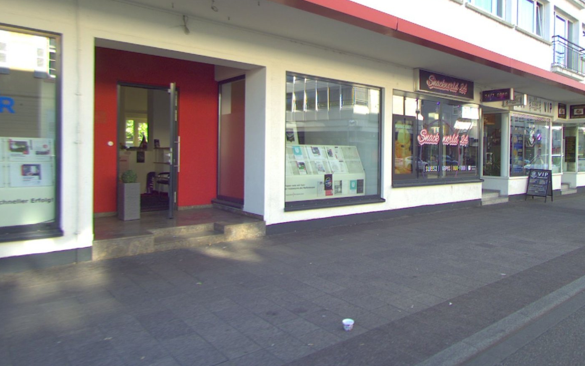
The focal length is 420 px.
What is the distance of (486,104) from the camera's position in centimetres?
1176

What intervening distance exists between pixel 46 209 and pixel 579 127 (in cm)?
1809

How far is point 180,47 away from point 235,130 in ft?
9.69

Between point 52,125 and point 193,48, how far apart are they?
2.12 metres

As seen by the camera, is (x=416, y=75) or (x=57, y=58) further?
(x=416, y=75)

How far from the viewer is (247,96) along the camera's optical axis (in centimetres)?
752

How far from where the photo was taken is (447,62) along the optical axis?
9025mm

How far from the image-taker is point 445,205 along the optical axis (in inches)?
409

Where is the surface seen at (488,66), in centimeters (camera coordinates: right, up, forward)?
(461, 263, 936)

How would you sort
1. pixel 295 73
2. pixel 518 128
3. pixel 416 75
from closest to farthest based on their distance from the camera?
1. pixel 295 73
2. pixel 416 75
3. pixel 518 128

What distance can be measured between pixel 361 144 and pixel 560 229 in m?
4.38

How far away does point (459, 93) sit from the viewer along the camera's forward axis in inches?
405

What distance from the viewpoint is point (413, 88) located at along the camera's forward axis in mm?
9387

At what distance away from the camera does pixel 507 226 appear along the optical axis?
8.29 m

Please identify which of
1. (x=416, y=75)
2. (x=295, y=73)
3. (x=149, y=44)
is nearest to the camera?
(x=149, y=44)

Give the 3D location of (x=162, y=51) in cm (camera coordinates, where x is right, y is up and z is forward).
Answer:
(-194, 191, 630)

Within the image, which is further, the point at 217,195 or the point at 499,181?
the point at 499,181

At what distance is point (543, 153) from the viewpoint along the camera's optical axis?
47.4 ft

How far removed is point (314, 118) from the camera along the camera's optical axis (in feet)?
35.6

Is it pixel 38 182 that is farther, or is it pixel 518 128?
pixel 518 128

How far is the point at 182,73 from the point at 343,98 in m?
3.80

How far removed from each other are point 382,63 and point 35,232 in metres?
6.78

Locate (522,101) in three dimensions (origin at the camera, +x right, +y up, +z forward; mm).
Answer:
(6731, 2267, 11640)
